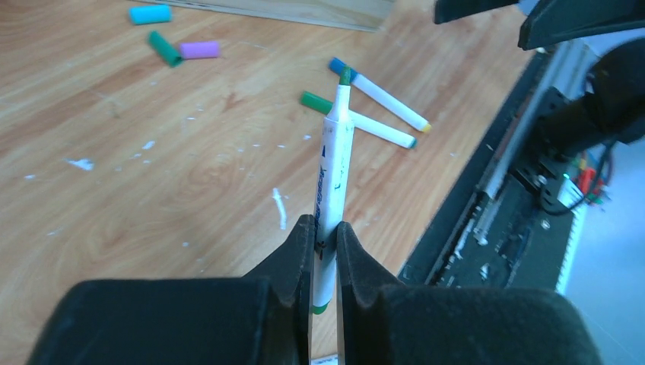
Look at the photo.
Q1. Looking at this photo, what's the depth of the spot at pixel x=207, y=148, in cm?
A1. 25.4 centimeters

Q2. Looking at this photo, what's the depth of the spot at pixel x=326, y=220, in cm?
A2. 13.6 centimeters

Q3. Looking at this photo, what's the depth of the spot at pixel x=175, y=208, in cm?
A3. 23.0 centimeters

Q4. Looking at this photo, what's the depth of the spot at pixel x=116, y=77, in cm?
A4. 24.7 centimeters

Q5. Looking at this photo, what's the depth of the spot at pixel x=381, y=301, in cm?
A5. 3.6 centimeters

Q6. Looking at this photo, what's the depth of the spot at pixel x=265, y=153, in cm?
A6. 27.1 centimeters

